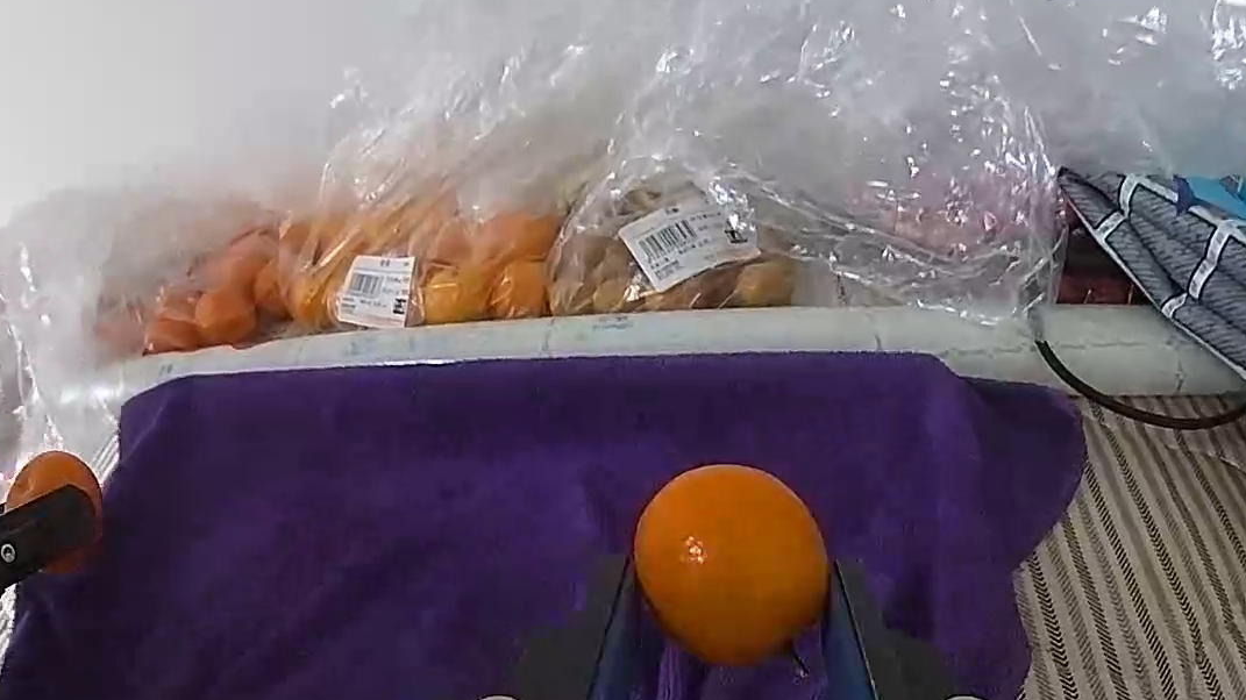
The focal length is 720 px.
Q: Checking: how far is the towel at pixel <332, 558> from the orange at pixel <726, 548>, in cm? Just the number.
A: 18.4
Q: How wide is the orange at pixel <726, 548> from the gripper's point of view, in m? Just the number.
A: 0.030
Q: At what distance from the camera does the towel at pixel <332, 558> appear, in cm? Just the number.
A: 22.1
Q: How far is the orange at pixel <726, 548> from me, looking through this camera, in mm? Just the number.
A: 108
